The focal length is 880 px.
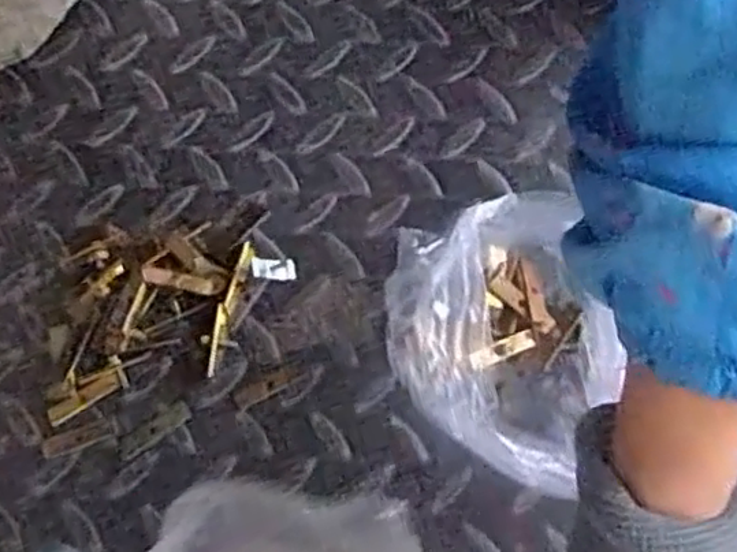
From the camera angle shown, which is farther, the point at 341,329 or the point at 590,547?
the point at 341,329

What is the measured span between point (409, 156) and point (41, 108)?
21.2 centimetres

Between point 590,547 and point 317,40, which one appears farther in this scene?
point 317,40

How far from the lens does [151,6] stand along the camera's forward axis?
0.53m

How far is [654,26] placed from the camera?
0.729 feet

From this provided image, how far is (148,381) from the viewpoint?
0.46 m

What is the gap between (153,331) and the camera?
464 mm

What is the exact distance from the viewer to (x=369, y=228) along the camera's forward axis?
0.48 m

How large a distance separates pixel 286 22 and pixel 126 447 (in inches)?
10.09

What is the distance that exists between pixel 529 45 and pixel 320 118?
5.03 inches

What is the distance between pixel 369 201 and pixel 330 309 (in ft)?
0.21

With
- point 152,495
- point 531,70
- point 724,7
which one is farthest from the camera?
point 531,70

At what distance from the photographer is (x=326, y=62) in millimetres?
512

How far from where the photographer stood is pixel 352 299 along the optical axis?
18.29 inches

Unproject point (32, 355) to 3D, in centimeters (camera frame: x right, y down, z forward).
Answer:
(-17.4, 4.1, 46.8)

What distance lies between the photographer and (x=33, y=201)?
1.639ft

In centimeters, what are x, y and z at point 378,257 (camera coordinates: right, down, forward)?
(0.5, -1.0, 47.1)

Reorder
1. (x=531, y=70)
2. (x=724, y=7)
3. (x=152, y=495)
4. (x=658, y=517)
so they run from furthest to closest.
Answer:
(x=531, y=70), (x=152, y=495), (x=658, y=517), (x=724, y=7)

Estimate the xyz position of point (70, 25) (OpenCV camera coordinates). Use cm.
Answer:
(-17.4, -14.6, 52.5)

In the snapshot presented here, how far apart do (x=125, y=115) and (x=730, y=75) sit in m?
0.38

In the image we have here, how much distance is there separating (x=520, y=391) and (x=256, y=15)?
268mm

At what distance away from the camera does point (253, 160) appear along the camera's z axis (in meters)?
0.49

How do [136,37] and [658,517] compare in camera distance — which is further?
[136,37]
